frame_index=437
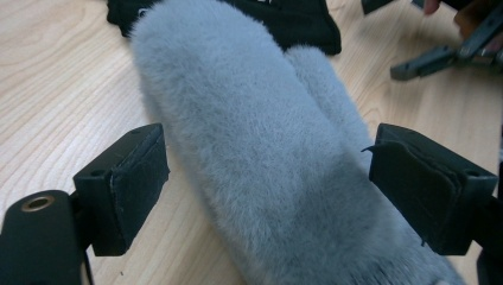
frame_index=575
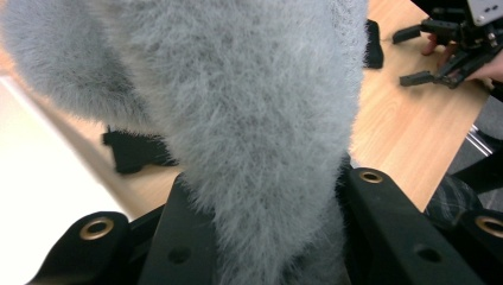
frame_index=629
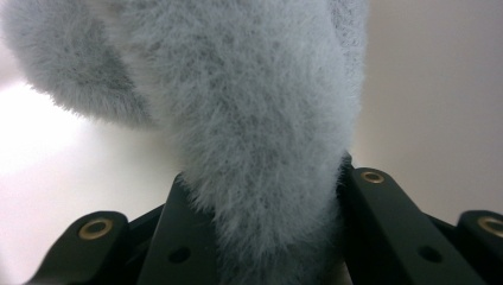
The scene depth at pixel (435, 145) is 22.0 cm.
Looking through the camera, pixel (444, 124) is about 22.6 cm away.
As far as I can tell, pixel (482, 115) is 23.9 cm from the camera.
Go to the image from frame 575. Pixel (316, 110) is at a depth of 6.6 cm.
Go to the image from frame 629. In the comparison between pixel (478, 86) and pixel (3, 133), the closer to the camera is pixel (3, 133).
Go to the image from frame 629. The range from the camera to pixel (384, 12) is 22.1 cm.
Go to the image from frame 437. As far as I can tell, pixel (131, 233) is 7.2 cm from the camera.
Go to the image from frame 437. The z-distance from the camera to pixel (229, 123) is 10.6 cm.
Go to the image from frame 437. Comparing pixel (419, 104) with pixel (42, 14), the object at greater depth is pixel (419, 104).
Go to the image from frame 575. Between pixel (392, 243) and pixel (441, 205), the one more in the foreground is pixel (392, 243).
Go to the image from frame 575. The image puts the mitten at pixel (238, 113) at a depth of 6.1 cm.
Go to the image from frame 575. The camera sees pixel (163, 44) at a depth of 5.8 cm.
